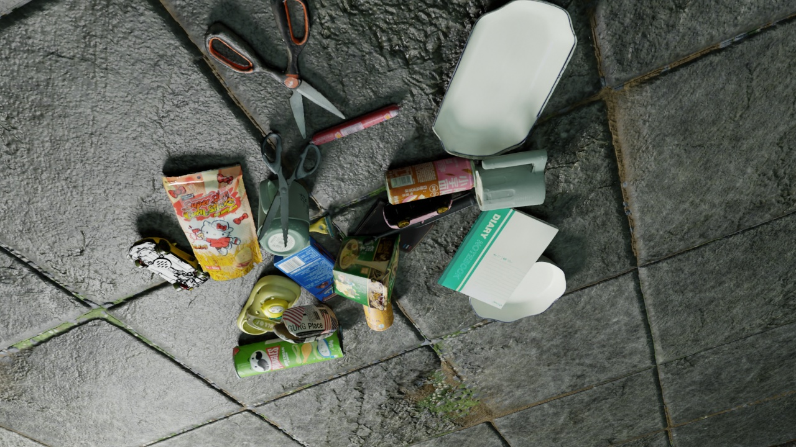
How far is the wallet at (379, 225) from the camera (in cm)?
104.4
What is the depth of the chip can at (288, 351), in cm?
123.6
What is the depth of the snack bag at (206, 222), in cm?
95.4
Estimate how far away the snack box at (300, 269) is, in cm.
109.4
